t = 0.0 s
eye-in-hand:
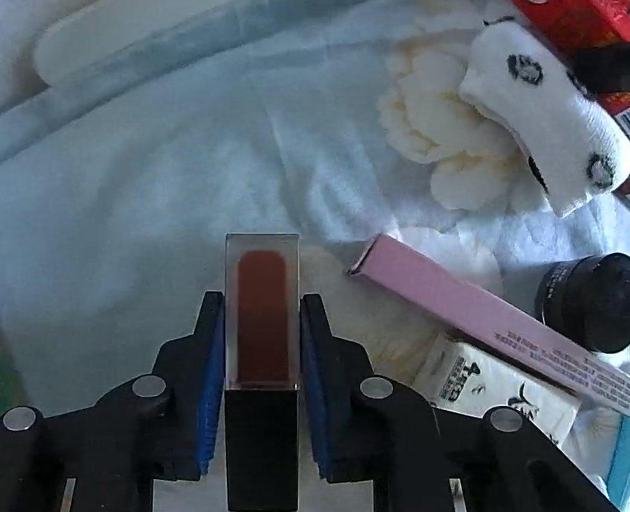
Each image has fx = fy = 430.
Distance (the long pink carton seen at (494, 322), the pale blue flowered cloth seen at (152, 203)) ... 13.2 cm
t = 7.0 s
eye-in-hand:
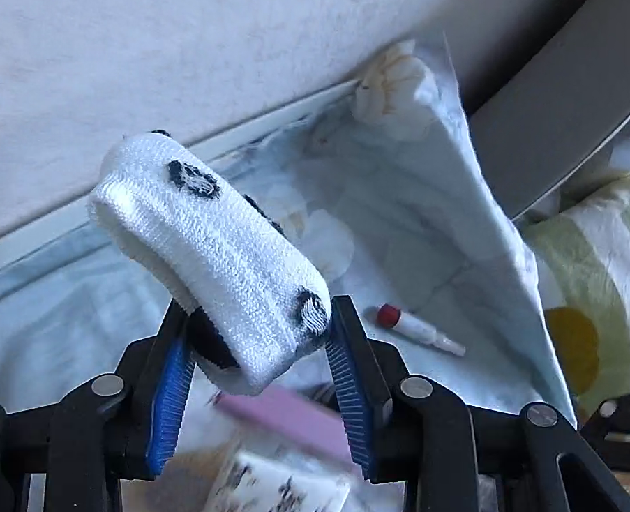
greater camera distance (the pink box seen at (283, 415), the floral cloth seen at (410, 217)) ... the floral cloth
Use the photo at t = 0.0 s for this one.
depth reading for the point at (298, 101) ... 15.6 cm
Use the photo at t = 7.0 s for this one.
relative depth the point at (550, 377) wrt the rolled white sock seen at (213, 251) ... 19.0 cm
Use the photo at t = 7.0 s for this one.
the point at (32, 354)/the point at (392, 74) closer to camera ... the point at (32, 354)
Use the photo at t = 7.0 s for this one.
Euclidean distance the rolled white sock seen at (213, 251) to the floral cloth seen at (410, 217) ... 21.7 cm
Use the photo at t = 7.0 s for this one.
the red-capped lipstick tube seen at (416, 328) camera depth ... 26.9 cm
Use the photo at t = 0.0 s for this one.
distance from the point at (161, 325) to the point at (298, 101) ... 9.7 cm
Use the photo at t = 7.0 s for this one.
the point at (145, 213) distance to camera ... 9.2 cm
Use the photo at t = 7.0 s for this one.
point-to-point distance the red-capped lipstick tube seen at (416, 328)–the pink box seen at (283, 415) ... 10.0 cm
